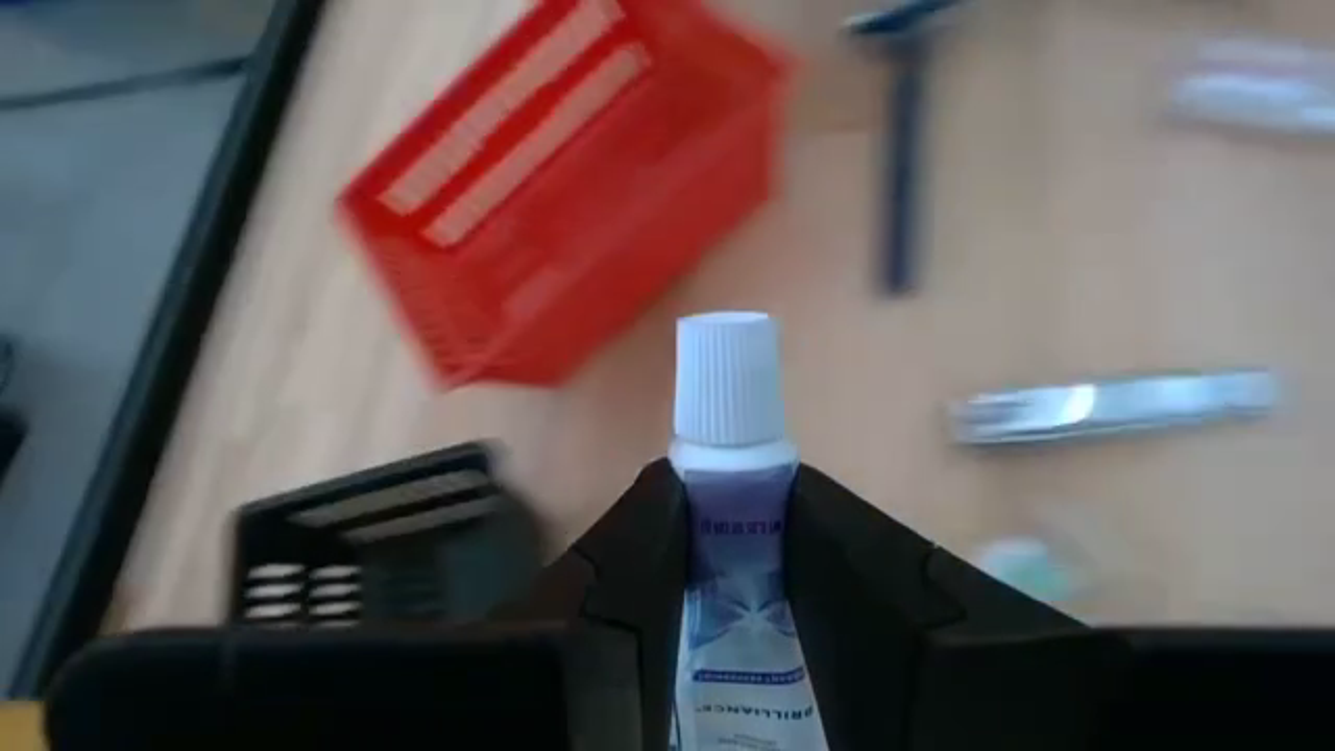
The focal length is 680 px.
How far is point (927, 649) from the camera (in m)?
0.056
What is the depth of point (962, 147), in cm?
23.6
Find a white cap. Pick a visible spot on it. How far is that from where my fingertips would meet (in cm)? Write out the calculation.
Where the fingertips would meet: at (735, 500), depth ~ 11.0 cm
White cap: at (731, 389), depth ~ 9.8 cm
Forward = object depth - fingertip depth = 9.8 - 11.0 = -1.2 cm
Right of the fingertips ~ -0.2 cm
Down from the fingertips ~ -1.8 cm
Straight-line distance = sqrt(forward**2 + right**2 + down**2) = sqrt((-1.2)**2 + (-0.2)**2 + (-1.8)**2) = 2.2 cm
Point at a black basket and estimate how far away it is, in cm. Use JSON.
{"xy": [401, 543], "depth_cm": 25.9}
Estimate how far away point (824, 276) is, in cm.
24.0
